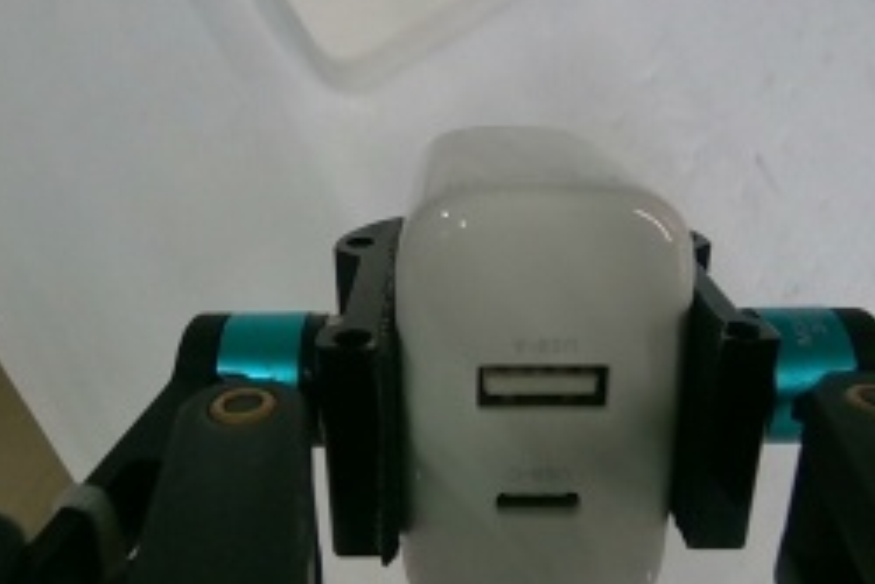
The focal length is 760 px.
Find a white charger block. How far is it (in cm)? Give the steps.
Position in the image: (547, 267)
Edge pixels: (404, 375), (677, 375)
Size in pixels = 677 − 404 = 273 px
Real size ≈ 3.1 cm
Distance = focal length × real size ÷ size in pixels = 760 × 3.1 ÷ 273 = 8.6 cm
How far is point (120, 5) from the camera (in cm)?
23.9
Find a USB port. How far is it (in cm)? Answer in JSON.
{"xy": [516, 386], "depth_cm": 8.7}
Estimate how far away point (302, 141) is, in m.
0.240
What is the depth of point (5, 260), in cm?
23.2
